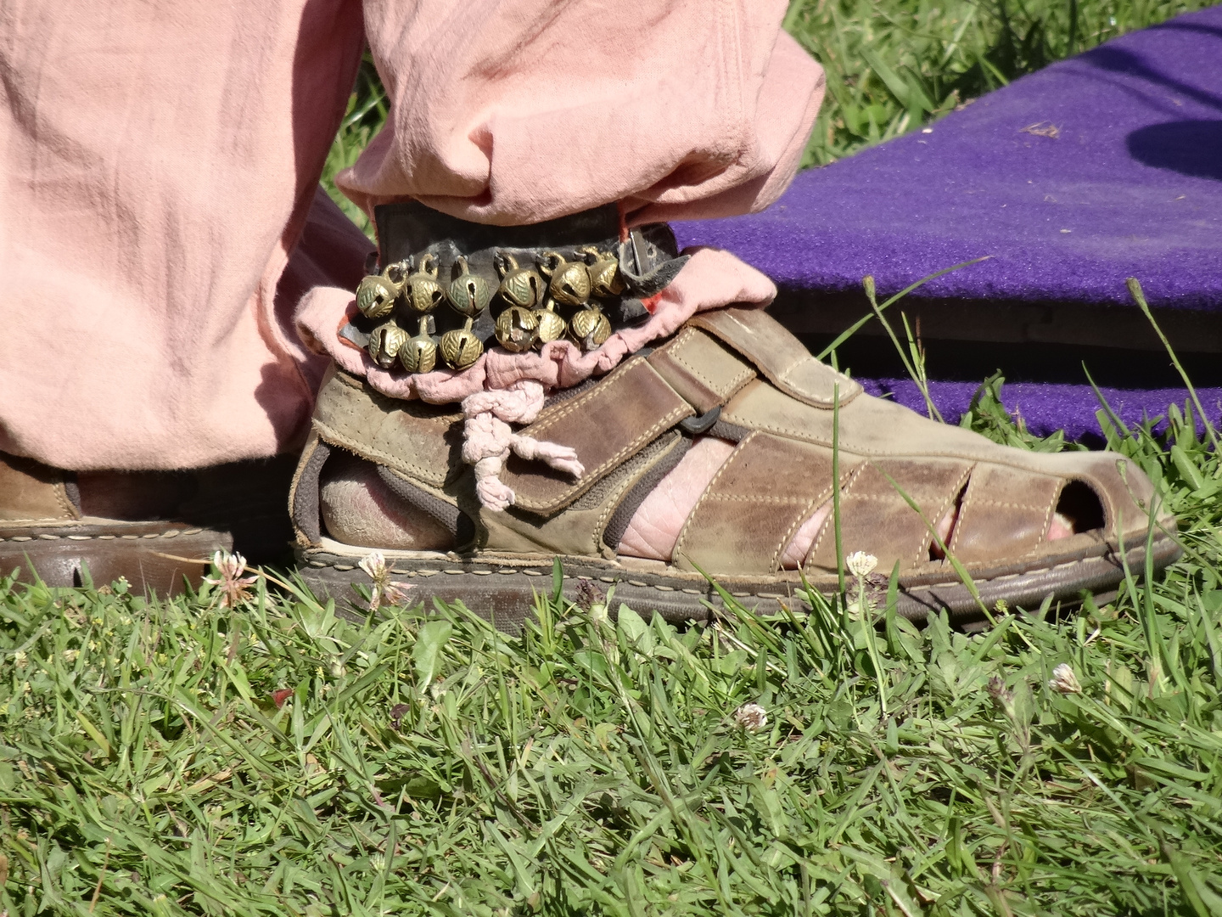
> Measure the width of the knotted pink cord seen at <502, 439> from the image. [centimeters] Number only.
3.8
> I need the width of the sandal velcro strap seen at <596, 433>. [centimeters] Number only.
2.8
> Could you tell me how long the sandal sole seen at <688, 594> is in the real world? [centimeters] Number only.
29.6
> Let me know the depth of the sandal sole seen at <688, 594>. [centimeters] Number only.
59.5
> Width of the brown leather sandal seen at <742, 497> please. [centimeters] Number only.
10.5
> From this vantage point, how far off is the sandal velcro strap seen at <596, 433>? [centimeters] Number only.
59.4
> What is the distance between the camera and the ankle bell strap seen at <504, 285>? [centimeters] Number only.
57.9
